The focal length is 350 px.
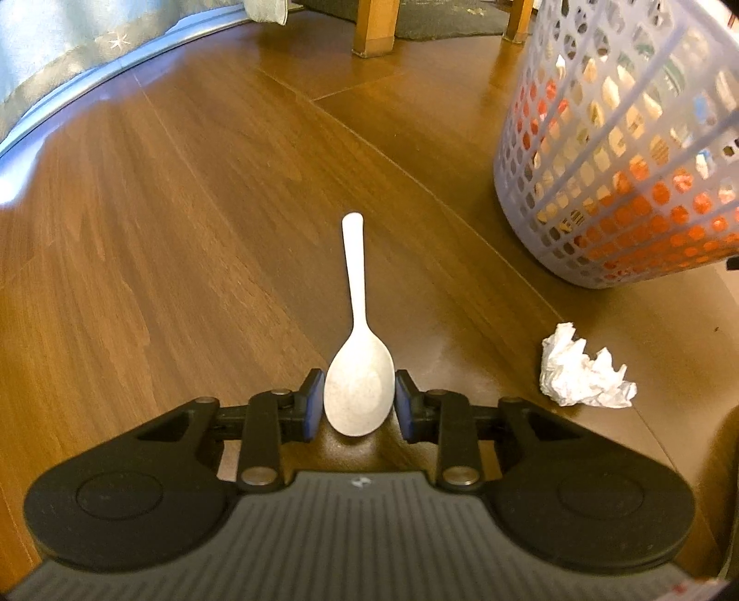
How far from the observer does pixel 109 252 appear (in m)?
0.215

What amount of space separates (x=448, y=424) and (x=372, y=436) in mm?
98

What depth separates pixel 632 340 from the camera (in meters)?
0.204

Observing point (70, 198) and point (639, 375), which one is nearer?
point (639, 375)

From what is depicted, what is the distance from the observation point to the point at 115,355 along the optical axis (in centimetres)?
17.8

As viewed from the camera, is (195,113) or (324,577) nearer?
(324,577)

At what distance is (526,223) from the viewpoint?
21.2cm

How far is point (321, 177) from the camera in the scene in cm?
25.7

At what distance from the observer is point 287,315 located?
0.657 ft

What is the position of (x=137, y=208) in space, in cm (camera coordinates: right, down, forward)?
(-18.4, -7.1, 23.6)

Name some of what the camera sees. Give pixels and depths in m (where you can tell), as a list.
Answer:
- crumpled white tissue [584, 370]: 0.169 m
- tilted lilac mesh basket [614, 153]
- pale blue starred cloth [69, 50]
- white plastic spoon [353, 287]: 0.206 m

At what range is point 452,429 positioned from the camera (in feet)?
0.255

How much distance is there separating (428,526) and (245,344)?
162 millimetres

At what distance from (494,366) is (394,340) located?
6.3 cm

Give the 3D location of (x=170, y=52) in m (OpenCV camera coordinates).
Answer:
(-0.326, -0.414, 0.415)

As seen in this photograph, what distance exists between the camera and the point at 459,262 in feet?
0.743

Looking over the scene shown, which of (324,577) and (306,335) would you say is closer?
(324,577)

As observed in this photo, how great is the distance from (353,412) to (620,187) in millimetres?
167
